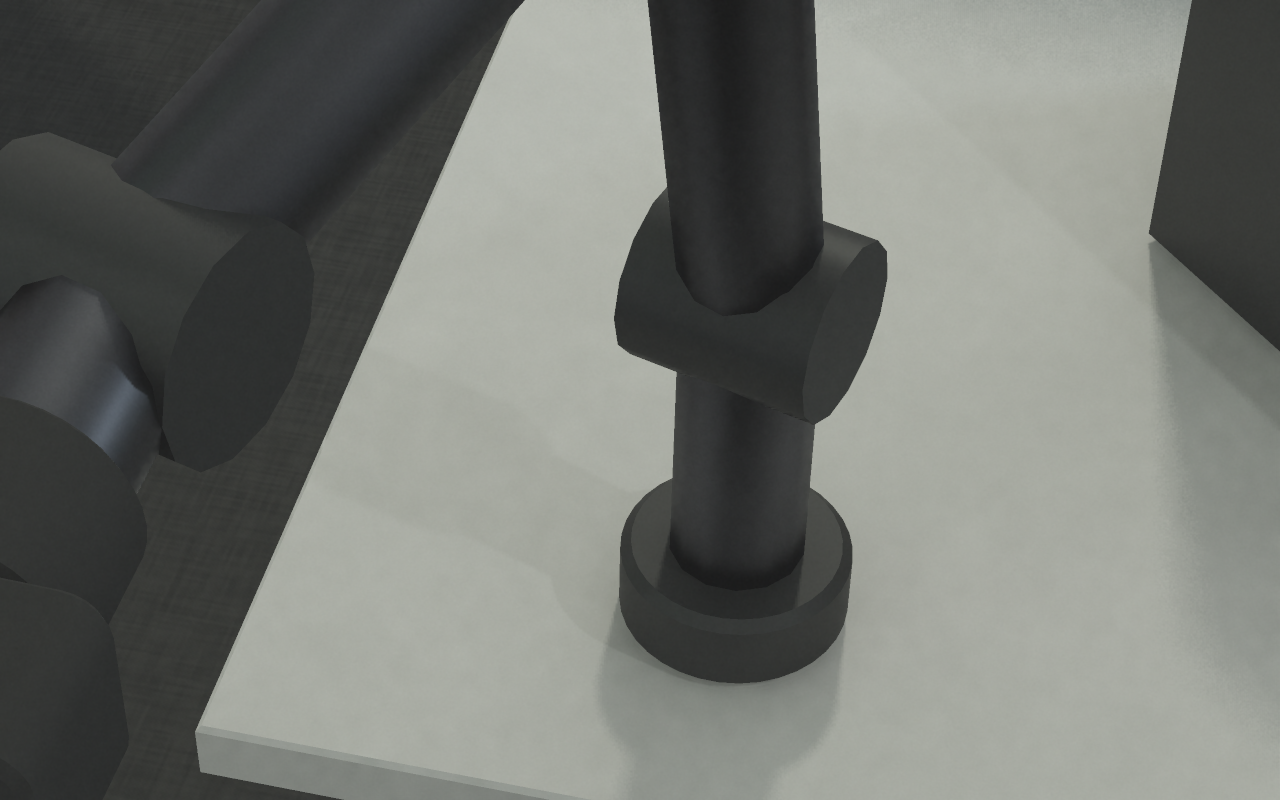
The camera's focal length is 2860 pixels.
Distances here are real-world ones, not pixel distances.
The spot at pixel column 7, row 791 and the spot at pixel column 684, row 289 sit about 42cm from each other.
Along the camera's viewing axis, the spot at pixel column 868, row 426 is 117cm out.
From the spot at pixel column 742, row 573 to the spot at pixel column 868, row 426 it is 14cm.
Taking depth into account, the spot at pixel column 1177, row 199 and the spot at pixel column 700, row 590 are 31cm apart.
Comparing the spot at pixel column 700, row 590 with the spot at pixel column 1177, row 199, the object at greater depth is the spot at pixel column 1177, row 199.
